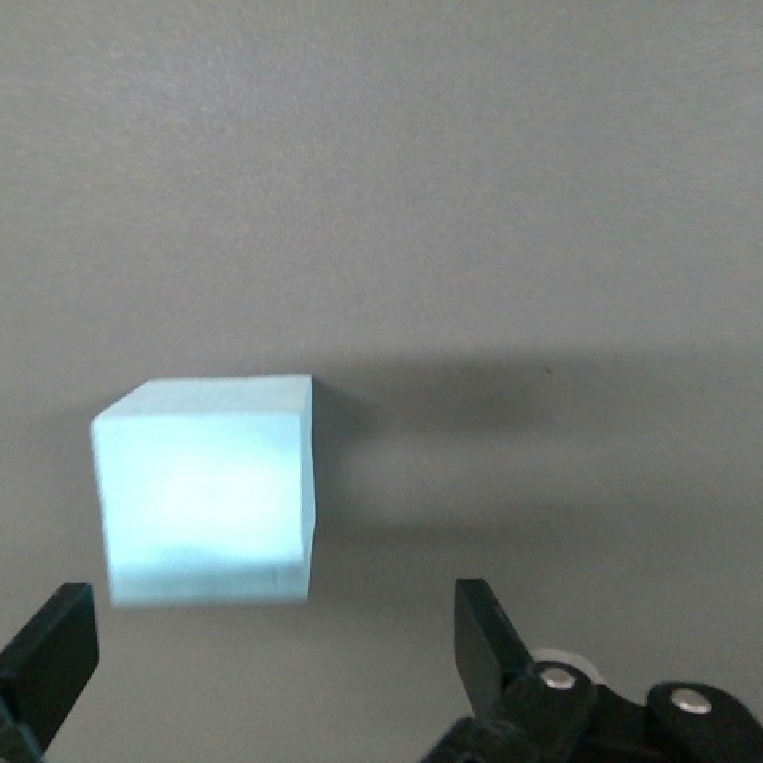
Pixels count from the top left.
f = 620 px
What's the left/right, up/down, in/out move that gets the jaws onto the light blue block? Answer: Left by 21 mm; up by 41 mm; forward by 12 mm
